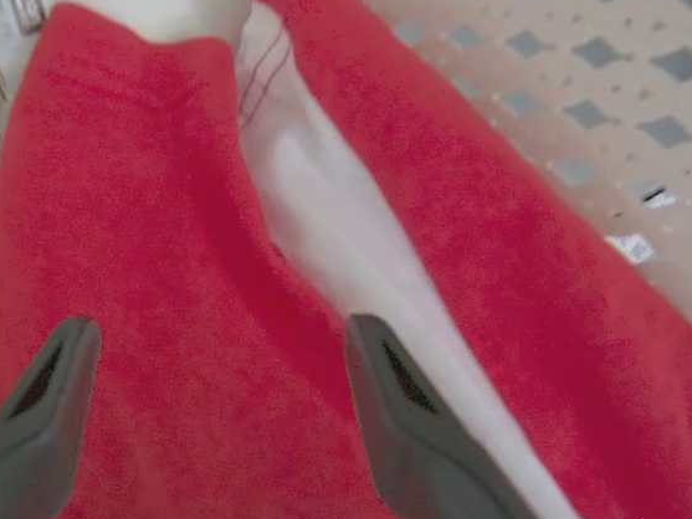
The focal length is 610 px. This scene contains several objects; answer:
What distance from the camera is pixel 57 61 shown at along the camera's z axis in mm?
141

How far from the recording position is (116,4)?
15.1 centimetres

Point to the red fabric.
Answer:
(170, 221)

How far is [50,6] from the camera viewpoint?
14.1 cm

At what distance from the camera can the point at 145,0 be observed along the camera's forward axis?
0.156 m
